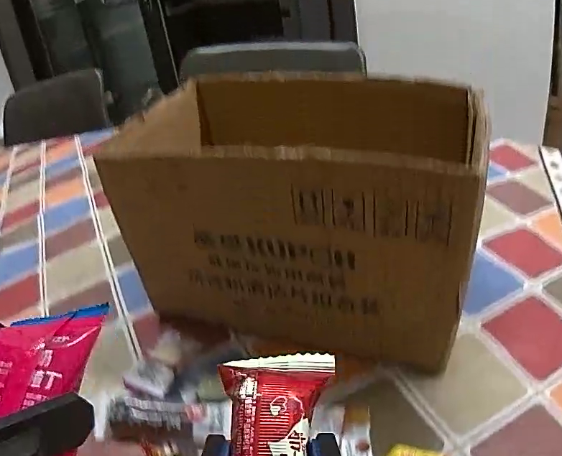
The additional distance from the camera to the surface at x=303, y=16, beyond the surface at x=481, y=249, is 112.6 centimetres.
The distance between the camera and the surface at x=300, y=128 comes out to 36.4 centimetres.
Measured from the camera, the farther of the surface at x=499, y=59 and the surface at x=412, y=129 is the surface at x=499, y=59.
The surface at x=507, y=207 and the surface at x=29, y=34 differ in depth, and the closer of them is the surface at x=507, y=207.
